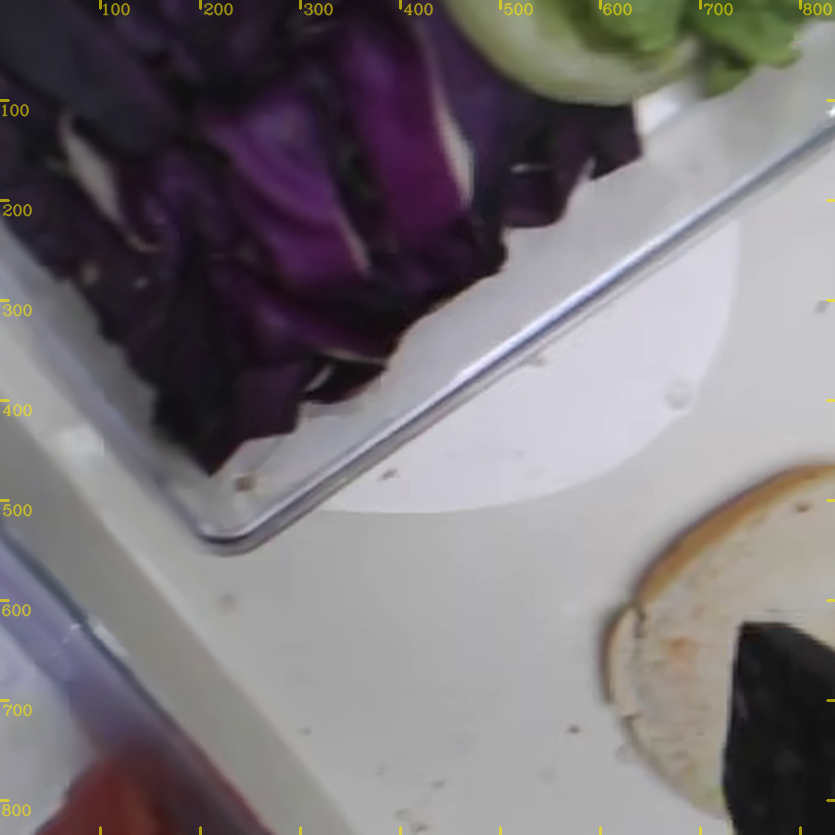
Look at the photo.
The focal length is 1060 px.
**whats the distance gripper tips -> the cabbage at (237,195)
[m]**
0.095

